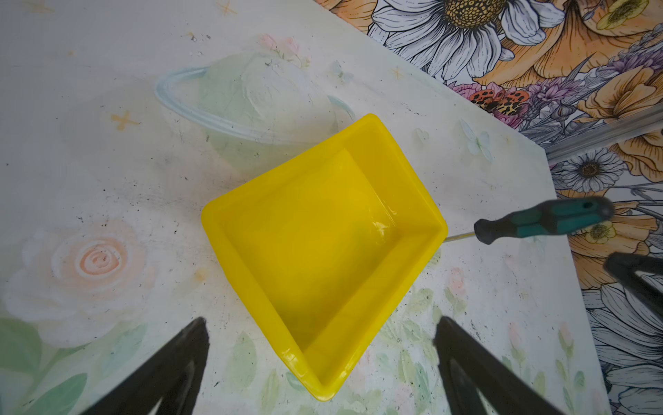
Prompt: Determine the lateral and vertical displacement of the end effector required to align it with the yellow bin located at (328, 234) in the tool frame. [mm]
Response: right: 9, down: 86

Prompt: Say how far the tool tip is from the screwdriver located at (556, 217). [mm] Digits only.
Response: 241

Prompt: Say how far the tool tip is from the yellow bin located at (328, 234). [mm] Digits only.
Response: 211

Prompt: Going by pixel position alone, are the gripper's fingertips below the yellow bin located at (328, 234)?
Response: yes

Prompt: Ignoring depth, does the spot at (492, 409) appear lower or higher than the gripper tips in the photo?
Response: lower

